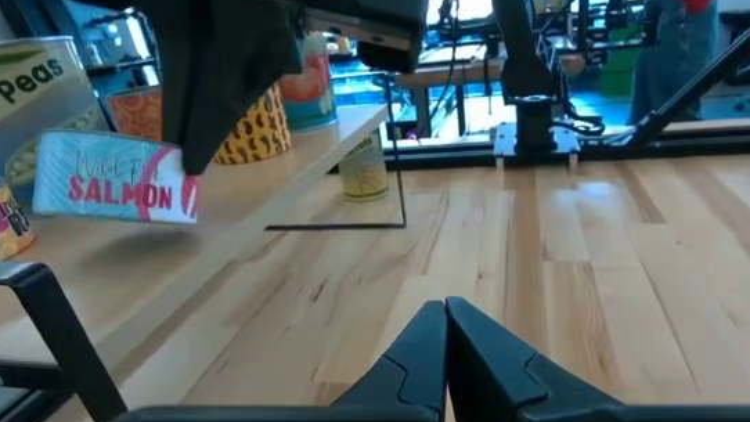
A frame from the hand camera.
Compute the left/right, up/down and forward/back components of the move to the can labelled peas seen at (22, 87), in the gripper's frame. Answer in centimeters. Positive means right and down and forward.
[-22.0, -5.1, 16.2]
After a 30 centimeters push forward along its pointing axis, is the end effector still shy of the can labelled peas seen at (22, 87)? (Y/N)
N
